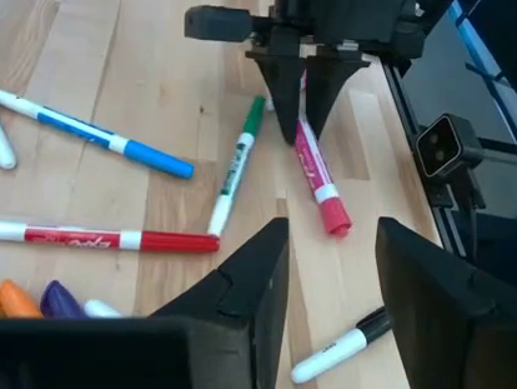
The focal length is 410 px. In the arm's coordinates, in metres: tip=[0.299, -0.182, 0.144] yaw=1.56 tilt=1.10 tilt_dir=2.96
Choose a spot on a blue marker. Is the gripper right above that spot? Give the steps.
Blue marker: pixel (141, 153)
Where the gripper would land: (227, 380)
Gap right in the image ≈ -0.076 m
Gap up in the image ≈ 0.128 m
Image right, in the arm's axes = (cos(yaw), sin(yaw)) = (cos(1.56), sin(1.56)) = (0.011, 1.000)
Image up, in the arm's axes = (-sin(yaw), cos(yaw)) = (-1.000, 0.011)
Move = gap right × image right + gap up × image up = -0.076 × (0.011, 1.000) + 0.128 × (-1.000, 0.011) = (-0.129, -0.075) m
Goal = tip + move = (0.299, -0.182) + (-0.129, -0.075) = (0.170, -0.257) m
Distance to move = √((-0.129)² + (-0.075)²) = 0.149 m
Lined up (within 0.02 m)? 0.149 ≥ 0.02, so no
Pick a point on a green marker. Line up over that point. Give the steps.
Green marker: pixel (222, 209)
Where the gripper would land: (227, 380)
Gap right in the image ≈ -0.017 m
Gap up in the image ≈ 0.100 m
Image right, in the arm's axes = (cos(yaw), sin(yaw)) = (cos(1.56), sin(1.56)) = (0.011, 1.000)
Image up, in the arm's axes = (-sin(yaw), cos(yaw)) = (-1.000, 0.011)
Move = gap right × image right + gap up × image up = -0.017 × (0.011, 1.000) + 0.100 × (-1.000, 0.011) = (-0.100, -0.016) m
Goal = tip + move = (0.299, -0.182) + (-0.100, -0.016) = (0.199, -0.198) m
Distance to move = √((-0.100)² + (-0.016)²) = 0.101 m
Lined up before moving (within 0.02 m)? 0.101 ≥ 0.02, so no
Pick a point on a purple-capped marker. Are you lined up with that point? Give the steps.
Purple-capped marker: pixel (59, 302)
Where the gripper would land: (227, 380)
Gap right in the image ≈ -0.091 m
Gap up in the image ≈ 0.026 m
Image right, in the arm's axes = (cos(yaw), sin(yaw)) = (cos(1.56), sin(1.56)) = (0.011, 1.000)
Image up, in the arm's axes = (-sin(yaw), cos(yaw)) = (-1.000, 0.011)
Move = gap right × image right + gap up × image up = -0.091 × (0.011, 1.000) + 0.026 × (-1.000, 0.011) = (-0.027, -0.091) m
Goal = tip + move = (0.299, -0.182) + (-0.027, -0.091) = (0.272, -0.273) m
Distance to move = √((-0.027)² + (-0.091)²) = 0.095 m
Lined up (within 0.02 m)? 0.095 ≥ 0.02, so no
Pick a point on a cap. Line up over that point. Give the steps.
Cap: pixel (334, 209)
Where the gripper would land: (227, 380)
Gap right in the image ≈ 0.060 m
Gap up in the image ≈ 0.113 m
Image right, in the arm's axes = (cos(yaw), sin(yaw)) = (cos(1.56), sin(1.56)) = (0.011, 1.000)
Image up, in the arm's axes = (-sin(yaw), cos(yaw)) = (-1.000, 0.011)
Move = gap right × image right + gap up × image up = 0.060 × (0.011, 1.000) + 0.113 × (-1.000, 0.011) = (-0.112, 0.061) m
Goal = tip + move = (0.299, -0.182) + (-0.112, 0.061) = (0.187, -0.121) m
Distance to move = √((-0.112)² + 0.061²) = 0.128 m
Lined up before moving (within 0.02 m)? 0.128 ≥ 0.02, so no
